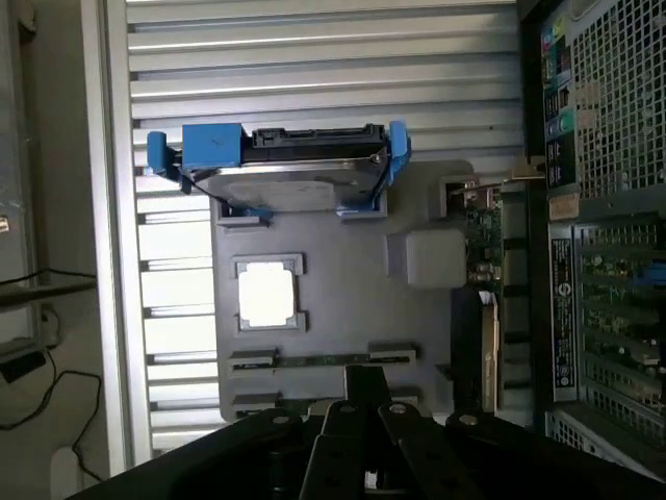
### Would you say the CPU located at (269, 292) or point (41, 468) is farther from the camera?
point (41, 468)

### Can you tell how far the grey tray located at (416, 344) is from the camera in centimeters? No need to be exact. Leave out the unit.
33

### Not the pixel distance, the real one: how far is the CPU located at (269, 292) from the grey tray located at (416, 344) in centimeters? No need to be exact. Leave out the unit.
13

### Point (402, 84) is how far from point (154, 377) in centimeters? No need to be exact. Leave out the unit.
32

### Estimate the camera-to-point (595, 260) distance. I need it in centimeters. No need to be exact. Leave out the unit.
30

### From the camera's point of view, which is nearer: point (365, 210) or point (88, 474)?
point (365, 210)

